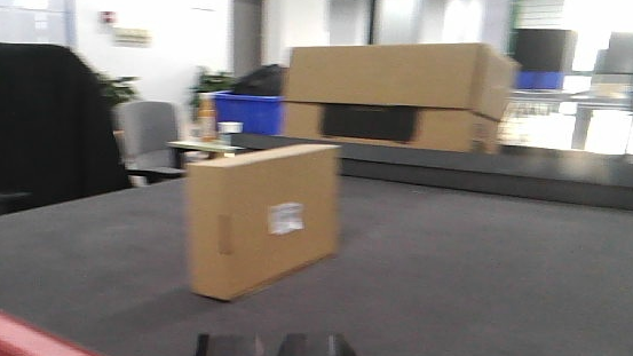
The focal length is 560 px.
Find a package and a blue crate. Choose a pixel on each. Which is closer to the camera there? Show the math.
Package: at (262, 208), depth: about 61.8 cm
Blue crate: at (229, 103), depth: about 208.6 cm
Comparison: 61.8 < 208.6
Closer: package
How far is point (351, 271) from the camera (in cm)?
69.6
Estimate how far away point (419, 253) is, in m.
0.77
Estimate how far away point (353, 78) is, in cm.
122.8
